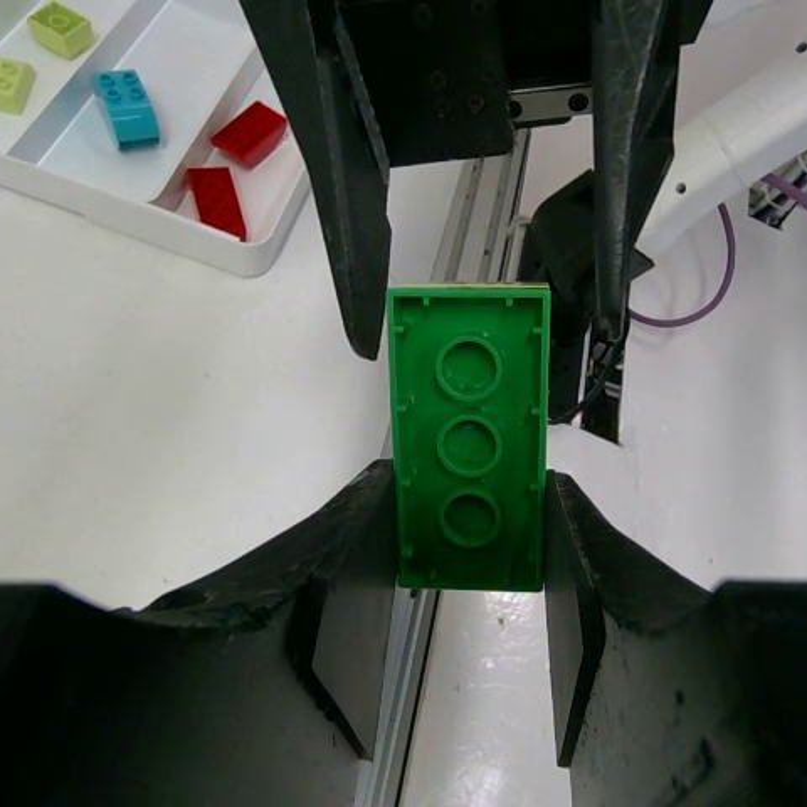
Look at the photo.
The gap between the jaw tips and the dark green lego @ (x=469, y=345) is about 34 mm.
